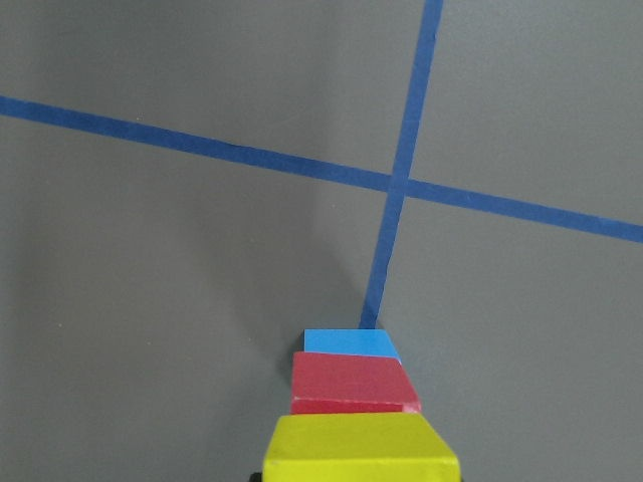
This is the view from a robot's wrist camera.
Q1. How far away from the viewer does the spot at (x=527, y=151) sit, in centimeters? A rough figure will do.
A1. 27

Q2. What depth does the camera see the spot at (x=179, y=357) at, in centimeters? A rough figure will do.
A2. 27

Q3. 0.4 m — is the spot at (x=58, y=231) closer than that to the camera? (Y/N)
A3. Y

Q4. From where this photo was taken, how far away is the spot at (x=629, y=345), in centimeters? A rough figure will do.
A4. 29

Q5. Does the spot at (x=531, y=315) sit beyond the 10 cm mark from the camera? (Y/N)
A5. Y

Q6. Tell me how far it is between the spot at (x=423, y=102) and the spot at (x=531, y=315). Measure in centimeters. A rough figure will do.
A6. 14

